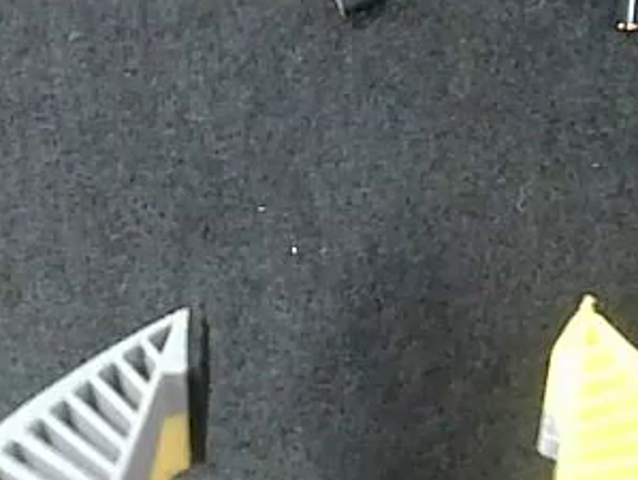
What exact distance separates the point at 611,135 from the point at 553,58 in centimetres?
1.6

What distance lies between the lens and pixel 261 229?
165mm

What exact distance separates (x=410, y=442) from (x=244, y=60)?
0.07 m

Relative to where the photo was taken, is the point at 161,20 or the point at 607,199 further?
the point at 161,20

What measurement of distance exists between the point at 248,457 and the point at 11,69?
0.283 ft

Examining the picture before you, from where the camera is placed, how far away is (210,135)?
0.17m

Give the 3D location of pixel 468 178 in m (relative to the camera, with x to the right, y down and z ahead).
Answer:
(0.024, -0.010, 0.160)

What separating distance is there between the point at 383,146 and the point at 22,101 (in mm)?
70

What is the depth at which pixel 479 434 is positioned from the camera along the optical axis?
0.15 m

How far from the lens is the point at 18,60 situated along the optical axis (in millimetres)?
182

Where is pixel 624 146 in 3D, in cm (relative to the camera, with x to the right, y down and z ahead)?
(4.8, -1.5, 15.6)

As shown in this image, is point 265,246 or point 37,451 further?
point 265,246

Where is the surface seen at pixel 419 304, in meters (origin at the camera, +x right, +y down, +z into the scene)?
(0.016, 0.010, 0.157)

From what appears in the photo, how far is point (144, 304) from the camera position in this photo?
0.17 metres

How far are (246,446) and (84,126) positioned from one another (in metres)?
0.07

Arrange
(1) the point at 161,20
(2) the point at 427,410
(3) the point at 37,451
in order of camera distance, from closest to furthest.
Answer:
1. (3) the point at 37,451
2. (2) the point at 427,410
3. (1) the point at 161,20

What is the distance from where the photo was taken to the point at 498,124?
161 mm

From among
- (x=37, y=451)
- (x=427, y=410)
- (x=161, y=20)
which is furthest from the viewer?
(x=161, y=20)

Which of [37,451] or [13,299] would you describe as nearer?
[37,451]

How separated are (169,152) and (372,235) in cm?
4.0

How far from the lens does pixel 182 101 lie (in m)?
0.17

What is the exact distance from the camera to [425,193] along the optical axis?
0.527 ft

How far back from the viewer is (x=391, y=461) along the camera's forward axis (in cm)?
15.3
